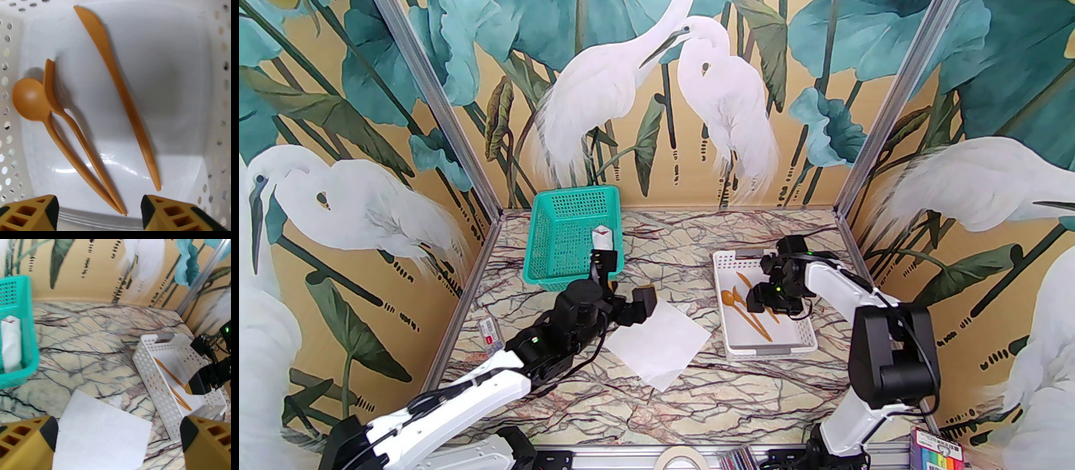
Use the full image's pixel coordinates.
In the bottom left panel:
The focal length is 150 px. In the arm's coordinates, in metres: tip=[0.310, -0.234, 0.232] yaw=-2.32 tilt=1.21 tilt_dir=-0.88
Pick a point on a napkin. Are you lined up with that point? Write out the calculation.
Napkin: at (101, 432)
Going straight down, the gripper lands at: (76, 444)
Error right in the image: about 0.051 m
Error up in the image: about 0.032 m
Image right, in the arm's axes = (cos(yaw), sin(yaw)) = (cos(-2.32), sin(-2.32)) = (-0.681, -0.732)
Image up, in the arm's axes = (-sin(yaw), cos(yaw)) = (0.732, -0.681)
Move = error right * image right + error up * image up = 0.051 * (-0.681, -0.732) + 0.032 * (0.732, -0.681) = (-0.011, -0.059) m
Goal = tip + move = (0.310, -0.234) + (-0.011, -0.059) = (0.299, -0.293) m
Length of the move = sqrt((-0.011)^2 + (-0.059)^2) = 0.060 m
Lined up (within 0.02 m)? 0.060 >= 0.02, so no
